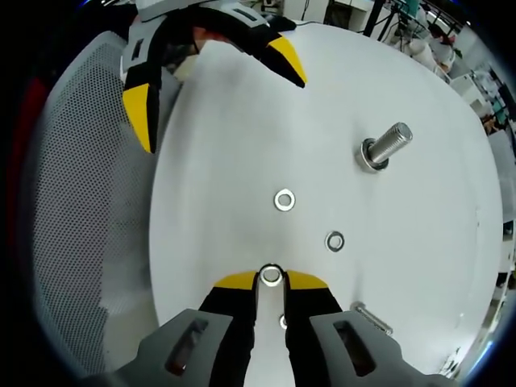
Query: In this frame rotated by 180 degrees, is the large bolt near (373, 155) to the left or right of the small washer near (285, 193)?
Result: left
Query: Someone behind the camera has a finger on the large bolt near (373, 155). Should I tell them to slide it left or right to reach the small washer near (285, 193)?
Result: left
